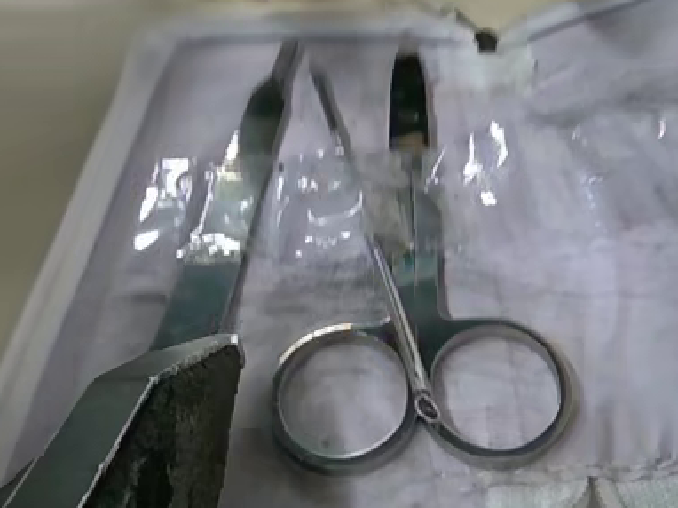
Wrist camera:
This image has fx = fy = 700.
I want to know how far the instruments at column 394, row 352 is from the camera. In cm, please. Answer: The distance between the lens and the instruments at column 394, row 352 is 11.0 cm.
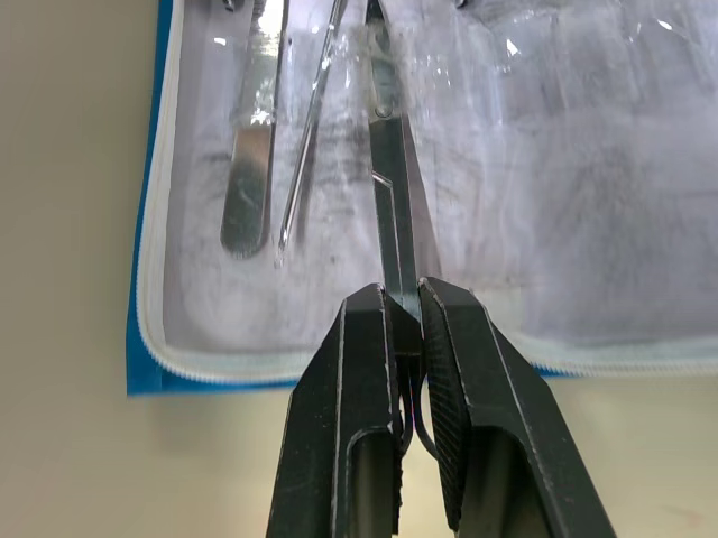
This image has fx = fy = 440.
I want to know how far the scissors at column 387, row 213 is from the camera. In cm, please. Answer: The distance between the lens and the scissors at column 387, row 213 is 11.6 cm.
